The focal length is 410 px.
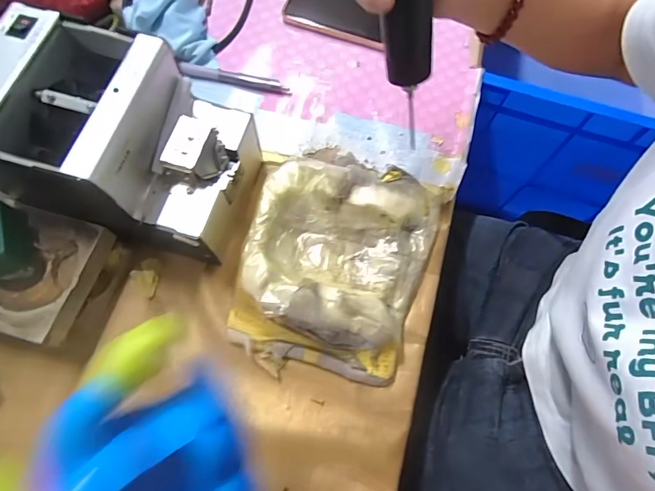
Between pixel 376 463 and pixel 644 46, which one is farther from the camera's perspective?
pixel 376 463

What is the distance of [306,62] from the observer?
1.595ft

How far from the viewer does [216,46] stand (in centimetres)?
49.6

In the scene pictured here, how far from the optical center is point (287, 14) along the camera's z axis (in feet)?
1.64

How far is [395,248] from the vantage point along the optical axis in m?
0.38

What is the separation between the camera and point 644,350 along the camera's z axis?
0.745 feet

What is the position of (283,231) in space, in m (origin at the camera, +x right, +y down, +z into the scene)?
(-0.041, -0.013, 0.380)

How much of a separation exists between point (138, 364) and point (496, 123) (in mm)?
556

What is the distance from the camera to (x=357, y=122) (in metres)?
0.45

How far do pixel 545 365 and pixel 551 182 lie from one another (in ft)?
1.31

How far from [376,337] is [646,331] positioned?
0.18 meters

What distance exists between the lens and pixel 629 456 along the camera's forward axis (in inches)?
8.64

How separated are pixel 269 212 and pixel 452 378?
28.2cm

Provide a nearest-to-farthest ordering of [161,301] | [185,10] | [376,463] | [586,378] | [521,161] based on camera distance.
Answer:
[586,378]
[376,463]
[161,301]
[185,10]
[521,161]

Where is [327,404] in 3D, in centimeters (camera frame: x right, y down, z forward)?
(0.0, 13.8, 35.2)

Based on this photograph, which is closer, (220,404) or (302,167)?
(220,404)

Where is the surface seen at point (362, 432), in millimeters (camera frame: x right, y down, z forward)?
(30, 159, 344)

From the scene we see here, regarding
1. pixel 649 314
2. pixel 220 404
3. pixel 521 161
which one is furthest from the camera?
pixel 521 161

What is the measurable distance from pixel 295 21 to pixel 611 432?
20.16 inches

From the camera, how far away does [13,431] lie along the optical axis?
349 mm

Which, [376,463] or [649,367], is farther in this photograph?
[376,463]

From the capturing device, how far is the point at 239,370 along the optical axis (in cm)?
36.3

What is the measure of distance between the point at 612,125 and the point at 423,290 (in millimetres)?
382
